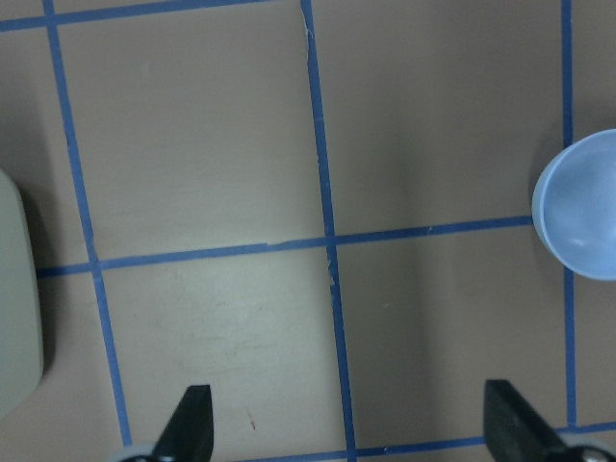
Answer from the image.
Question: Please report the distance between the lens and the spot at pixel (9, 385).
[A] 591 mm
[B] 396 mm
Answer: [B]

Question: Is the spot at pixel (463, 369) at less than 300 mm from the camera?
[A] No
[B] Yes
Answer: [A]

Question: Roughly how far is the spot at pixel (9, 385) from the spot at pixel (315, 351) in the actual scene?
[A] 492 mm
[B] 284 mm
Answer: [B]

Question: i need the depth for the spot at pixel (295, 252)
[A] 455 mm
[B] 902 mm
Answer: [A]

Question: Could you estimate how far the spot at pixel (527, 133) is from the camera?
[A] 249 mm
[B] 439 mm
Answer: [B]

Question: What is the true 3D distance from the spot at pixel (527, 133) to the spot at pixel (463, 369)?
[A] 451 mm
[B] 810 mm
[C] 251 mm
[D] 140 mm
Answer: [C]

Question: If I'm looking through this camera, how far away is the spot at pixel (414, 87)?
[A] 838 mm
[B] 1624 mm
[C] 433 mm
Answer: [C]

